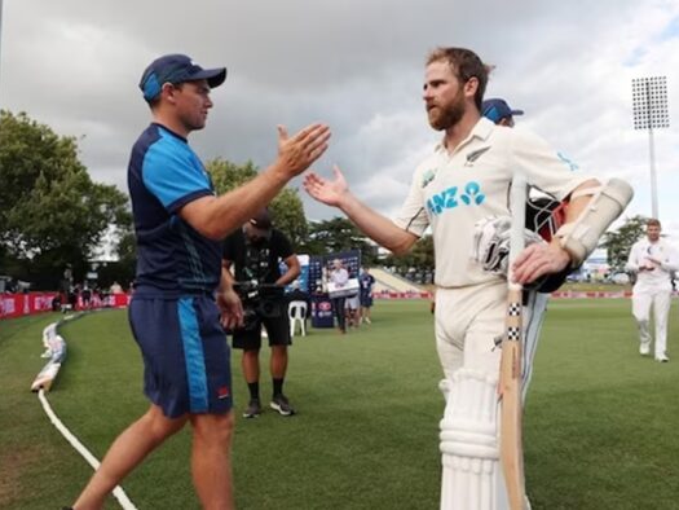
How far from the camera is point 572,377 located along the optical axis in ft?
27.4

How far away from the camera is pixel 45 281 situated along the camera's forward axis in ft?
164

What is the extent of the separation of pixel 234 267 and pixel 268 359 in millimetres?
4819

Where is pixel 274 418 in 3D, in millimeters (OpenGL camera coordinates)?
(-604, -1541, -6280)

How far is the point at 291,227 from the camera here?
2526 inches

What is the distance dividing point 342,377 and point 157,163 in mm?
6436

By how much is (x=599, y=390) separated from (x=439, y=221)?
17.6 ft

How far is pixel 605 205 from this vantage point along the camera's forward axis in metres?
2.31

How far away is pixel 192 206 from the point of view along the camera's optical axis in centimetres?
266

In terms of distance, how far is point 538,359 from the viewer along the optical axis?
10.3 meters

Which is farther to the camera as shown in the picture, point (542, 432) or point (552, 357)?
point (552, 357)

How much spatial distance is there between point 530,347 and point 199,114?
1.80 m

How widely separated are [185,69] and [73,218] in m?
41.7

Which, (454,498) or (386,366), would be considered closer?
(454,498)

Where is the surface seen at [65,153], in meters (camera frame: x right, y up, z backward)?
(-17.72, 6.58, -44.09)

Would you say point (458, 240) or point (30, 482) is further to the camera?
point (30, 482)

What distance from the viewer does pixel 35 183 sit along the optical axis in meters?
42.2

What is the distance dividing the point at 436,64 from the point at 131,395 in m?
5.79

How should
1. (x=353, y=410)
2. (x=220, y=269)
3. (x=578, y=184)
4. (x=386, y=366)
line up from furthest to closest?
1. (x=386, y=366)
2. (x=353, y=410)
3. (x=220, y=269)
4. (x=578, y=184)

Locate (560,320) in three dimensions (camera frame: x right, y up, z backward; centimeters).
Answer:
(725, -214, -2126)

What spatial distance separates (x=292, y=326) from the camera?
19.3 metres

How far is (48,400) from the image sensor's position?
23.4 feet

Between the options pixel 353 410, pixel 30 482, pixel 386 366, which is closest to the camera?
pixel 30 482
